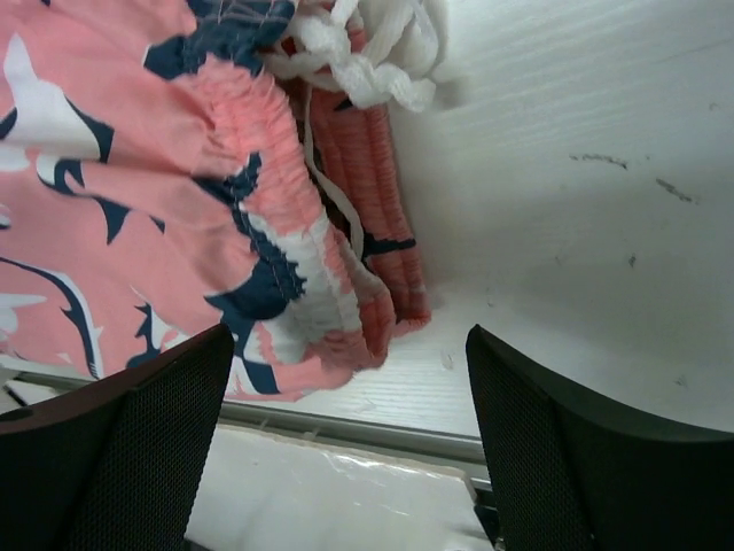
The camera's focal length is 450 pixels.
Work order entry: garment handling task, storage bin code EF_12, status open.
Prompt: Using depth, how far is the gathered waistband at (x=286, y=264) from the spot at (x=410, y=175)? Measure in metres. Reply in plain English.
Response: Close to 0.05 metres.

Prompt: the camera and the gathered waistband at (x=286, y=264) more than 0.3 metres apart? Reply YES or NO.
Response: NO.

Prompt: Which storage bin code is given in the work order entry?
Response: EF_12

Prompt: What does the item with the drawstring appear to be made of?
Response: Soft woven fabric

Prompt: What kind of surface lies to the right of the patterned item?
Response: It is a smooth, pale surface with a few dark scuff marks.

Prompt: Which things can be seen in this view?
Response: The view shows a patterned pink garment with a white cord, a pale scuffed surface, and two dark gripper fingers.

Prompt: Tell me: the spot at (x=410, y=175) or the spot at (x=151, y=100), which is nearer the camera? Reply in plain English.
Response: It's the spot at (x=151, y=100).

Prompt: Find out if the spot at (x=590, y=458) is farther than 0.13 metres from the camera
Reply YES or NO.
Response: NO.

